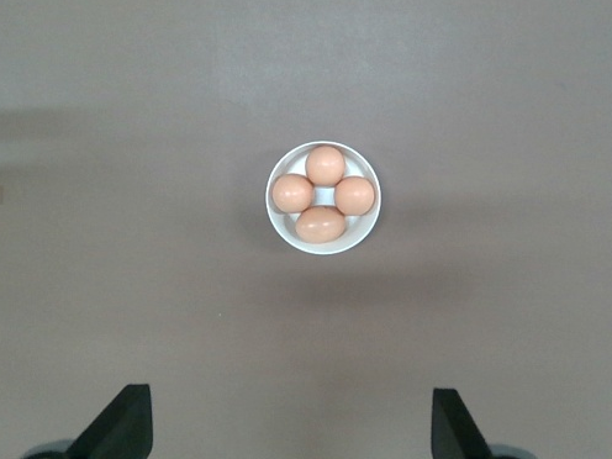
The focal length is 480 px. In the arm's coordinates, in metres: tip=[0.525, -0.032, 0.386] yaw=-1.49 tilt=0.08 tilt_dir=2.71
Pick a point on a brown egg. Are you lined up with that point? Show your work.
Brown egg: at (320, 225)
Going straight down, the gripper lands at: (327, 218)
Gap right in the picture ≈ -0.009 m
Gap up in the picture ≈ -0.006 m
Picture right, in the arm's axes = (cos(yaw), sin(yaw)) = (cos(-1.49), sin(-1.49)) = (0.081, -0.997)
Picture up, in the arm's axes = (-sin(yaw), cos(yaw)) = (0.997, 0.081)
Move = gap right * picture right + gap up * picture up = -0.009 * (0.081, -0.997) + (-0.006) * (0.997, 0.081) = (-0.007, 0.008) m
Target = tip + move = (0.525, -0.032) + (-0.007, 0.008) = (0.518, -0.024) m
Length of the move = sqrt((-0.007)^2 + 0.008^2) = 0.011 m
Lined up (within 0.02 m)? 0.011 < 0.02, so yes
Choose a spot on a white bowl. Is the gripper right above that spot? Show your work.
White bowl: at (293, 163)
Going straight down, the gripper lands at: (327, 218)
Gap right in the picture ≈ -0.039 m
Gap up in the picture ≈ 0.056 m
Picture right, in the arm's axes = (cos(yaw), sin(yaw)) = (cos(-1.49), sin(-1.49)) = (0.081, -0.997)
Picture up, in the arm's axes = (-sin(yaw), cos(yaw)) = (0.997, 0.081)
Move = gap right * picture right + gap up * picture up = -0.039 * (0.081, -0.997) + 0.056 * (0.997, 0.081) = (0.053, 0.043) m
Target = tip + move = (0.525, -0.032) + (0.053, 0.043) = (0.578, 0.011) m
Length of the move = sqrt(0.053^2 + 0.043^2) = 0.068 m
Lined up (within 0.02 m)? 0.068 >= 0.02, so no
